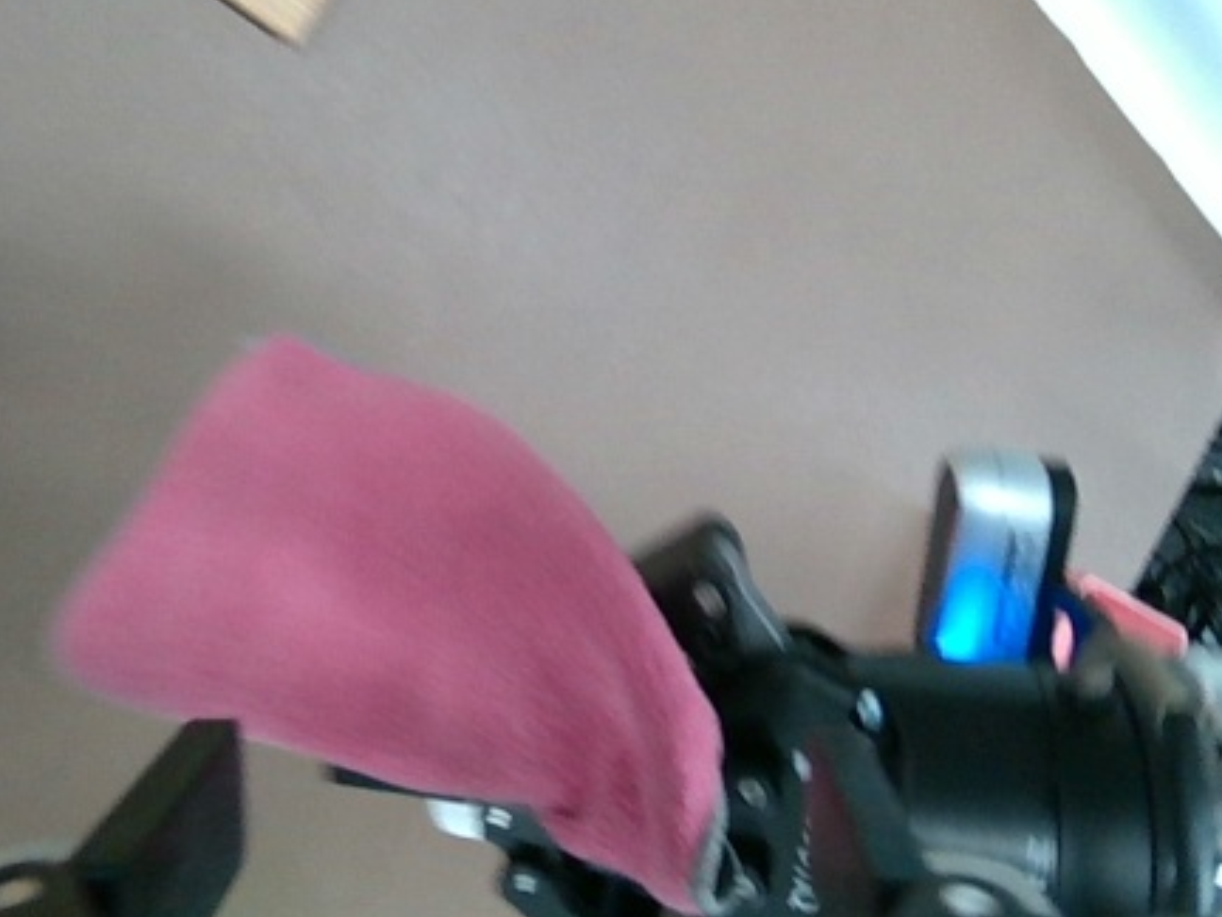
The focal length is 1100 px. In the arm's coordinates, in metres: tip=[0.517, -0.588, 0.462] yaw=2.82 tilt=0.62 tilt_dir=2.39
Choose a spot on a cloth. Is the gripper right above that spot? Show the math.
Cloth: at (388, 601)
Going straight down, the gripper lands at: (437, 700)
Offset right in the image: about -0.001 m
Offset up in the image: about 0.012 m
Image right, in the arm's axes = (cos(yaw), sin(yaw)) = (cos(2.82), sin(2.82)) = (-0.949, 0.316)
Image up, in the arm's axes = (-sin(yaw), cos(yaw)) = (-0.316, -0.949)
Move = offset right * image right + offset up * image up = -0.001 * (-0.949, 0.316) + 0.012 * (-0.316, -0.949) = (-0.003, -0.012) m
New position = tip + move = (0.517, -0.588) + (-0.003, -0.012) = (0.514, -0.600) m
Distance to move = sqrt((-0.003)^2 + (-0.012)^2) = 0.012 m
Lined up (within 0.02 m)? 0.012 < 0.02, so yes
